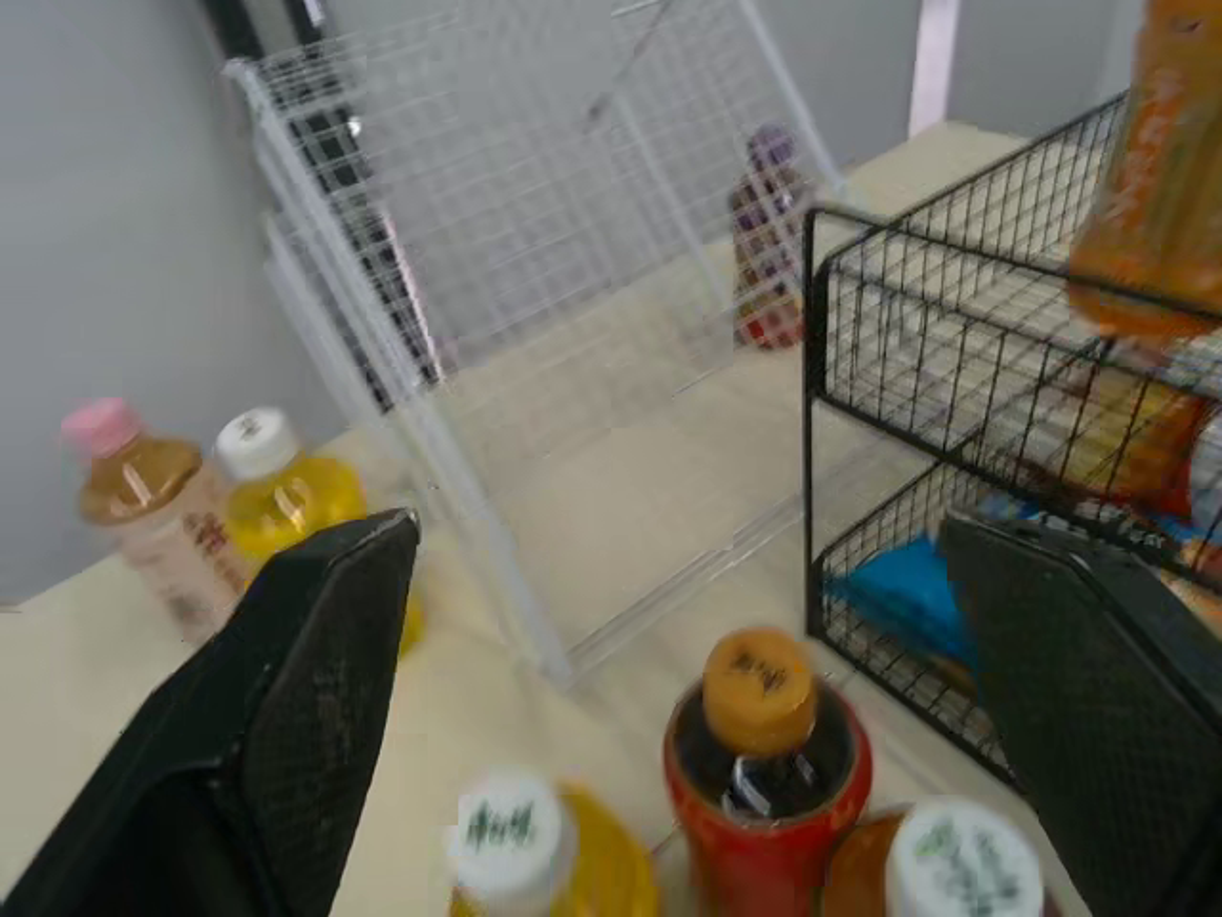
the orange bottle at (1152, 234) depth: 244 mm
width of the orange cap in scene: 29 mm
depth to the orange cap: 196 mm
